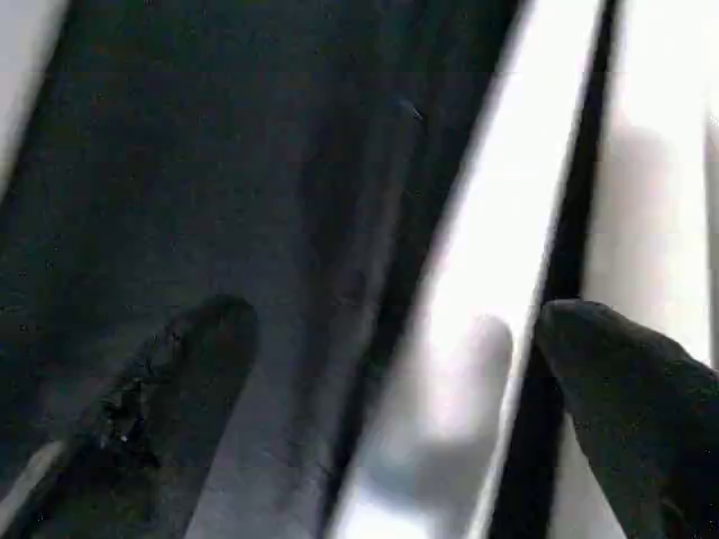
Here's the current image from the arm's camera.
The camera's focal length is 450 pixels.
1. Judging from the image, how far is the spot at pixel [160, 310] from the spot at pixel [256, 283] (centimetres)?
4.0 centimetres
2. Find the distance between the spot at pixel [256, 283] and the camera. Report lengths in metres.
0.184 metres
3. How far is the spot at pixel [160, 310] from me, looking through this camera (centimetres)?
18.1 centimetres
